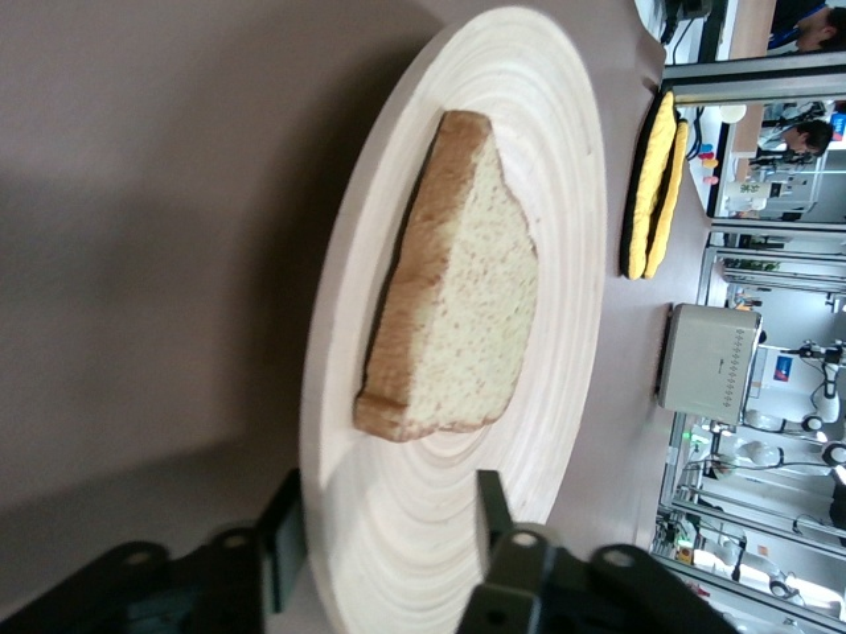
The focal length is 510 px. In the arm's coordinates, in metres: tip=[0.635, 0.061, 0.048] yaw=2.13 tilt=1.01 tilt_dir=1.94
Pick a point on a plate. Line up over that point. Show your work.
Plate: pixel (389, 507)
Spot straight below the gripper: (360, 502)
Gap right in the image ≈ 0.026 m
Gap up in the image ≈ -0.020 m
Image right, in the arm's axes = (cos(yaw), sin(yaw)) = (cos(2.13), sin(2.13)) = (-0.531, 0.848)
Image up, in the arm's axes = (-sin(yaw), cos(yaw)) = (-0.848, -0.531)
Move = gap right × image right + gap up × image up = 0.026 × (-0.531, 0.848) + (-0.020) × (-0.848, -0.531) = (0.003, 0.033) m
Goal = tip + move = (0.635, 0.061) + (0.003, 0.033) = (0.638, 0.094) m
Length of the move = √(0.003² + 0.033²) = 0.033 m
Lined up before the move (within 0.02 m)? 0.033 ≥ 0.02, so no
